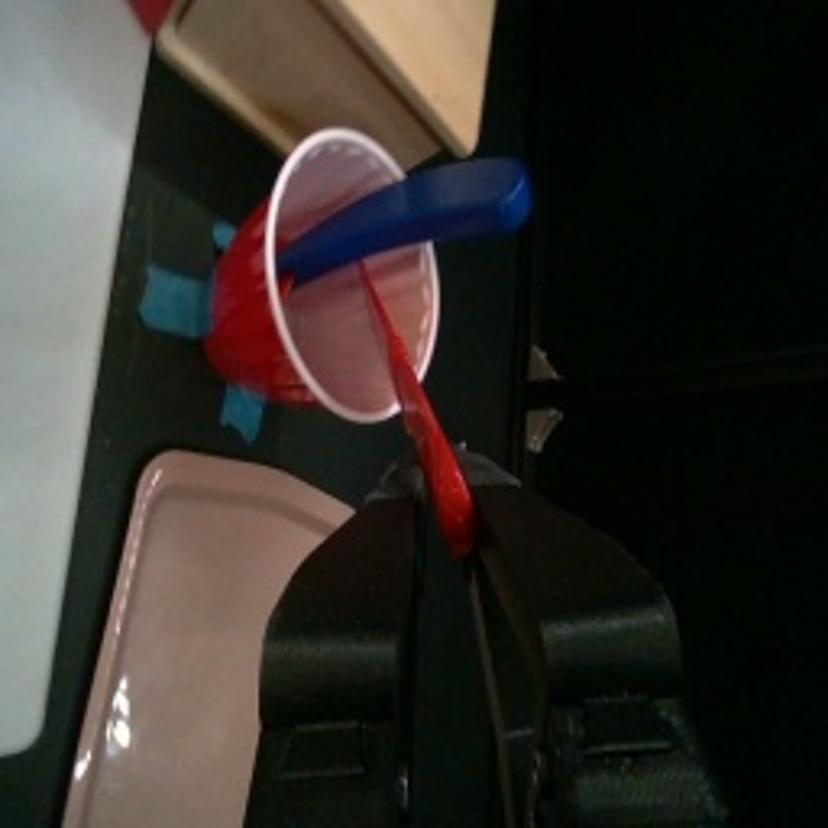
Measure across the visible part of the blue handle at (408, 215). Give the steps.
Actual span ≈ 12.0 cm
Edges: (290, 246), (528, 185)
Span in pixels = √((528 - 290)² + (246 - 185)²) = 246 px
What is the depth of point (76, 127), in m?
0.23
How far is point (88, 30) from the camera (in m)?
0.24
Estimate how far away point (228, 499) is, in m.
0.27
